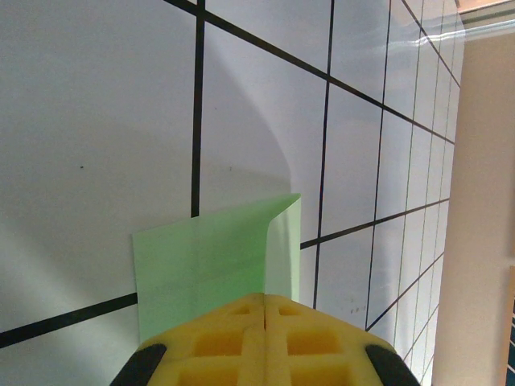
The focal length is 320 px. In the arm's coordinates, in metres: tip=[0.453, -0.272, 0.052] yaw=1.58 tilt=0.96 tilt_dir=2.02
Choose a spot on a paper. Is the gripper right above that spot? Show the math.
Paper: pixel (209, 257)
Spot straight below the gripper: (176, 280)
Error right in the image ≈ 0.016 m
Error up in the image ≈ 0.005 m
Image right, in the arm's axes = (cos(yaw), sin(yaw)) = (cos(1.58), sin(1.58)) = (-0.009, 1.000)
Image up, in the arm's axes = (-sin(yaw), cos(yaw)) = (-1.000, -0.009)
Move = error right * image right + error up * image up = 0.016 * (-0.009, 1.000) + 0.005 * (-1.000, -0.009) = (-0.005, 0.016) m
New position = tip + move = (0.453, -0.272) + (-0.005, 0.016) = (0.448, -0.256) m
Length of the move = sqrt((-0.005)^2 + 0.016^2) = 0.017 m
Lined up (within 0.02 m)? 0.017 < 0.02, so yes
